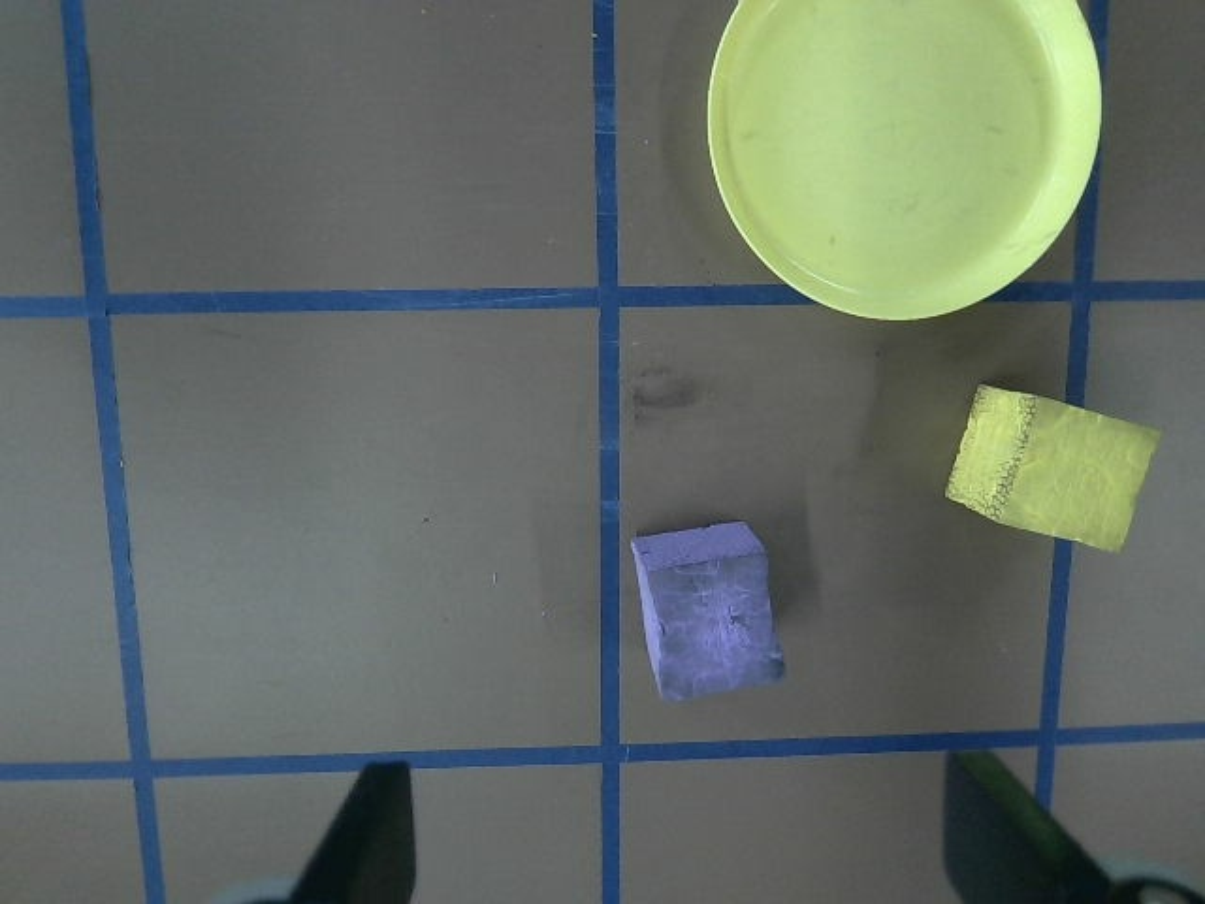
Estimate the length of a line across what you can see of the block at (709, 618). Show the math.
Real size: about 7.7 cm
Opposite edges: (695, 530), (721, 692)
Size in pixels = sqrt((721 - 695)^2 + (692 - 530)^2) = 164 px
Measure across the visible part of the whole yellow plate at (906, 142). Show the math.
Real size: about 17.8 cm
Opposite edges: (712, 160), (1092, 160)
Size in pixels = 1092 - 712 = 380 px
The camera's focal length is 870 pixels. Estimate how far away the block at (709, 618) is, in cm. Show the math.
Distance = focal length * real size / size in pixels = 870 * 7.7 / 164 = 40.8 cm
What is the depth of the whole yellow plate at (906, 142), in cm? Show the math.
Distance = focal length * real size / size in pixels = 870 * 17.8 / 380 = 40.8 cm
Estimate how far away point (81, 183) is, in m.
0.401
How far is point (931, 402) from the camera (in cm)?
43.7
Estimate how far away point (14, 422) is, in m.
0.417
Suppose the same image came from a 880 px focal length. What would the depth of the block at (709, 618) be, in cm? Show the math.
Distance = focal length * real size / size in pixels = 880 * 7.7 / 164 = 41.3 cm
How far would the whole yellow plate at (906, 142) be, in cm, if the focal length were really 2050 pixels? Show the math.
Distance = focal length * real size / size in pixels = 2050 * 17.8 / 380 = 96.0 cm
